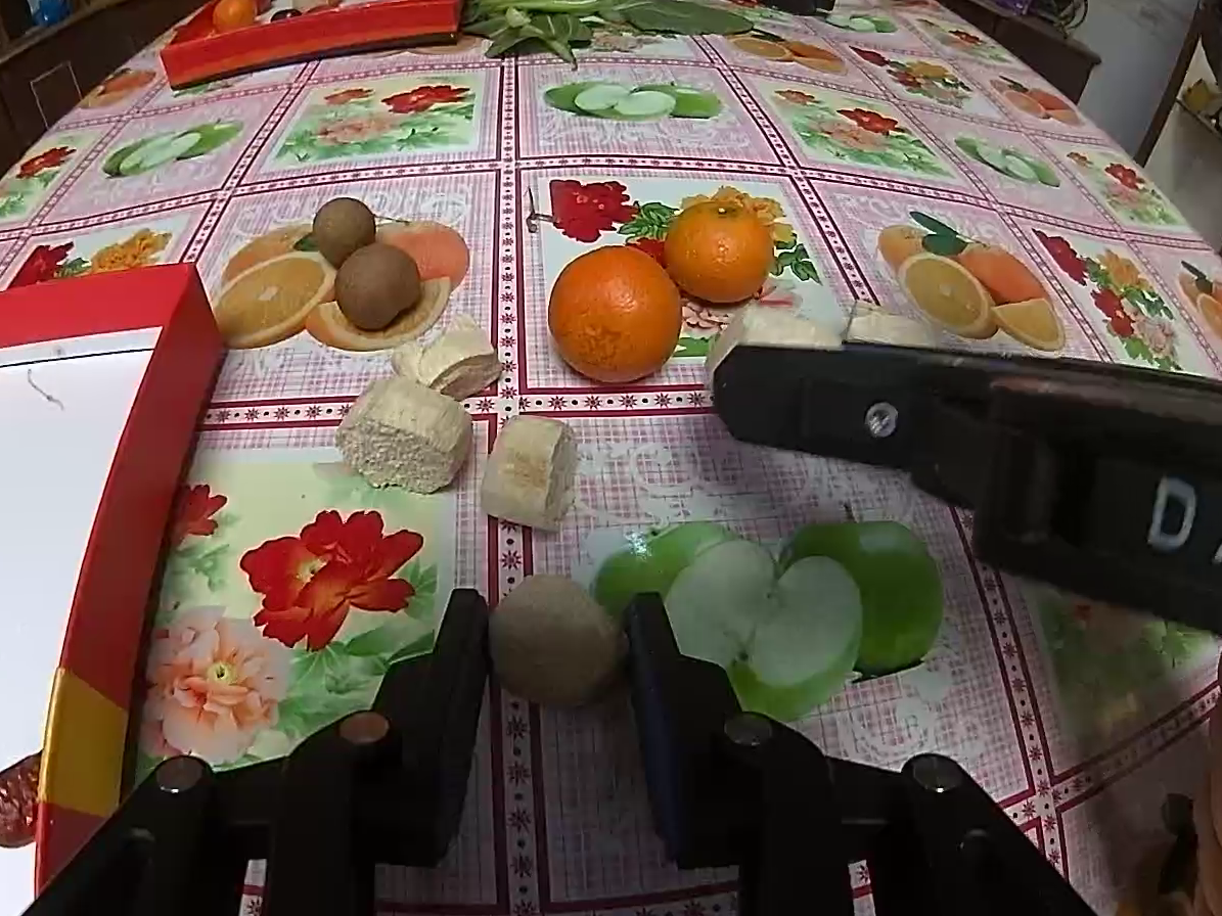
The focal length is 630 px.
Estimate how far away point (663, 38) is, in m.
0.34
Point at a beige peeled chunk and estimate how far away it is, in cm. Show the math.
Location: (407, 434)
Endpoints: (348, 410), (460, 466)
Size in the image = √((460 - 348)² + (466 - 410)²) = 125 px
Real size ≈ 2.7 cm
Depth = focal length · real size / size in the image = 630 · 2.7 / 125 = 13.6 cm
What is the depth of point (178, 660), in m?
0.12
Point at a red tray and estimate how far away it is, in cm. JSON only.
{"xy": [202, 52], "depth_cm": 29.2}
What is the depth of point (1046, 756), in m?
0.10
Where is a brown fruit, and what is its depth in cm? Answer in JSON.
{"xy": [378, 282], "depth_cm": 16.8}
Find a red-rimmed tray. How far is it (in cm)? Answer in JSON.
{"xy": [20, 541], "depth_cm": 12.3}
